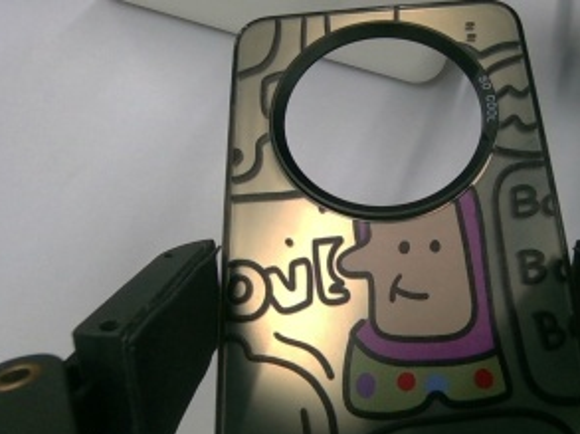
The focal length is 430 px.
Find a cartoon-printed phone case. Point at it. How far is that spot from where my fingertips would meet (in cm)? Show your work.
Where the fingertips would meet: at (383, 266), depth ≈ 11.4 cm
Cartoon-printed phone case: at (400, 363), depth ≈ 8.2 cm
Ahead = object depth - fingertip depth = 8.2 - 11.4 = -3.2 cm
Right of the fingertips ≈ 0.1 cm
Down from the fingertips ≈ 1.7 cm
Straight-line distance = sqrt(ahead^2 + right^2 + down^2) = sqrt((-3.2)^2 + 0.1^2 + 1.7^2) = 3.6 cm
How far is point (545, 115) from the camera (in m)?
0.276
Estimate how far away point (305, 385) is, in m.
0.082
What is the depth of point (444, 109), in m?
0.275
